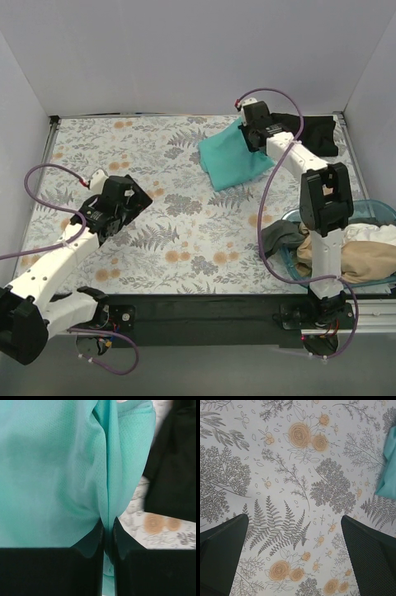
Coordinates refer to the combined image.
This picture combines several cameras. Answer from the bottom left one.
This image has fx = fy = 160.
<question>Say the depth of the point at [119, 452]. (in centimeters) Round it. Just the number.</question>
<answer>12</answer>
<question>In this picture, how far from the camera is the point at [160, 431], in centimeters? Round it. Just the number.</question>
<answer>24</answer>
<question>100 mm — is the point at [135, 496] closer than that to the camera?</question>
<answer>No.</answer>
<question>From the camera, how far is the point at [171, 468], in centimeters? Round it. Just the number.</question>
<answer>23</answer>
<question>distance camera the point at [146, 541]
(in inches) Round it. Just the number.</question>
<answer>10</answer>
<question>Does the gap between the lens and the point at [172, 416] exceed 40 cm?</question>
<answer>No.</answer>
